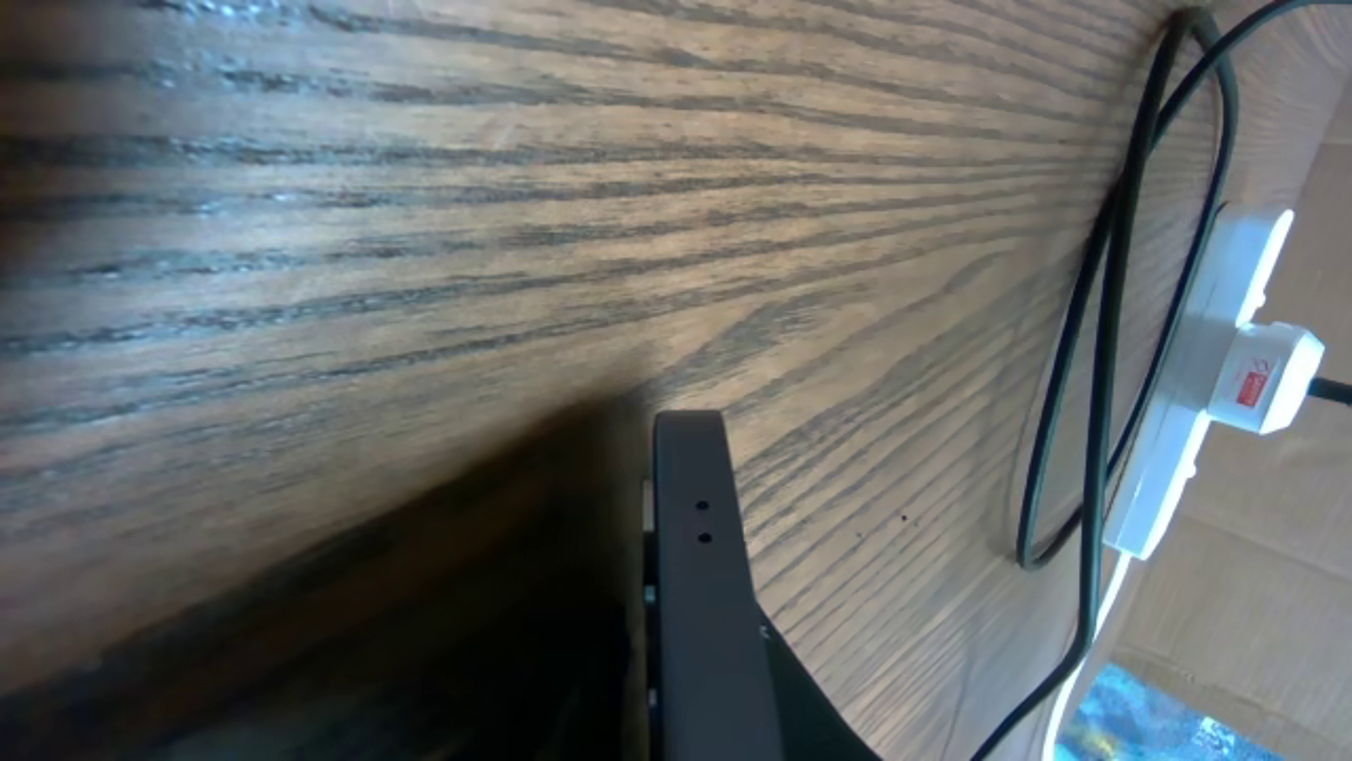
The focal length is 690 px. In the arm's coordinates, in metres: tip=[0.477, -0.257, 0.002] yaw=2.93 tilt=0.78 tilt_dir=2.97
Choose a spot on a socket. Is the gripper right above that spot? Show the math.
Socket: at (1184, 432)
Going straight down, the gripper lands at: (635, 597)
Offset right in the image ≈ 0.379 m
Offset up in the image ≈ -0.107 m (as if seen from straight overhead; perspective puts the point's pixel above the landing spot)
Image right, in the arm's axes = (cos(yaw), sin(yaw)) = (cos(2.93), sin(2.93)) = (-0.978, 0.210)
Image up, in the arm's axes = (-sin(yaw), cos(yaw)) = (-0.210, -0.978)
Move = offset right × image right + offset up × image up = 0.379 × (-0.978, 0.210) + (-0.107) × (-0.210, -0.978) = (-0.348, 0.184) m
Goal = tip + move = (0.477, -0.257) + (-0.348, 0.184) = (0.129, -0.073) m
Distance to move = √((-0.348)² + 0.184²) = 0.394 m
Lined up (within 0.02 m)? 0.394 ≥ 0.02, so no
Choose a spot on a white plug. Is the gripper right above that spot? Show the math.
White plug: at (1266, 377)
Going straight down, the gripper lands at: (635, 597)
Offset right in the image ≈ 0.368 m
Offset up in the image ≈ -0.063 m (as if seen from straight overhead; perspective puts the point's pixel above the landing spot)
Image right, in the arm's axes = (cos(yaw), sin(yaw)) = (cos(2.93), sin(2.93)) = (-0.978, 0.210)
Image up, in the arm's axes = (-sin(yaw), cos(yaw)) = (-0.210, -0.978)
Move = offset right × image right + offset up × image up = 0.368 × (-0.978, 0.210) + (-0.063) × (-0.210, -0.978) = (-0.347, 0.139) m
Goal = tip + move = (0.477, -0.257) + (-0.347, 0.139) = (0.130, -0.118) m
Distance to move = √((-0.347)² + 0.139²) = 0.374 m
Lined up (within 0.02 m)? 0.374 ≥ 0.02, so no
